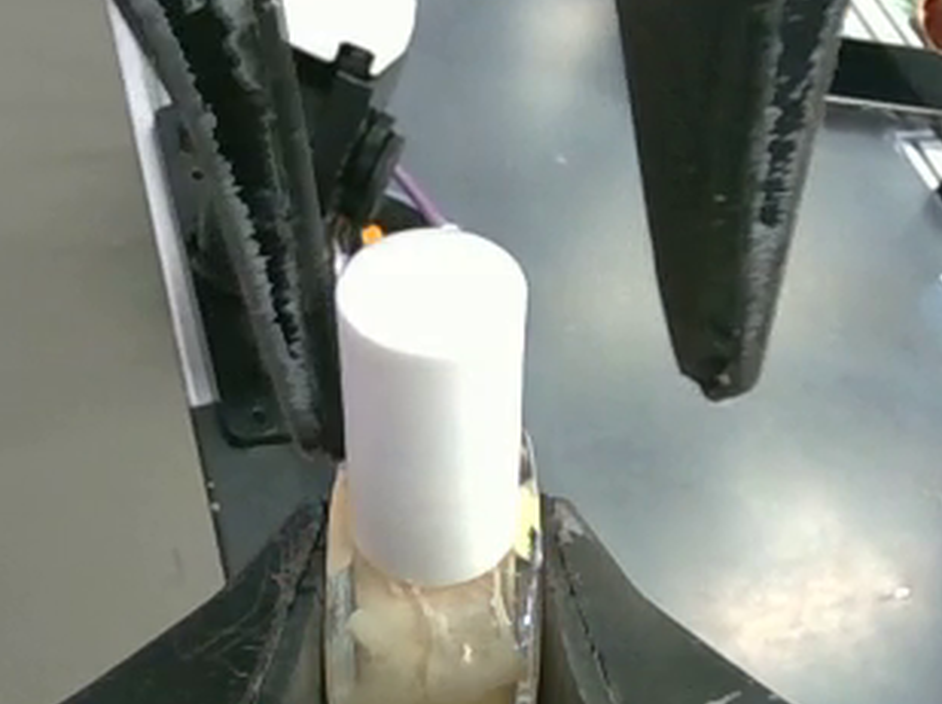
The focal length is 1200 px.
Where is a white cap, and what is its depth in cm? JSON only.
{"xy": [434, 297], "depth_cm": 9.3}
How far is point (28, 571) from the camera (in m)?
0.450
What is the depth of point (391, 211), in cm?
60.9
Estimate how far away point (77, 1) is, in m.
0.642
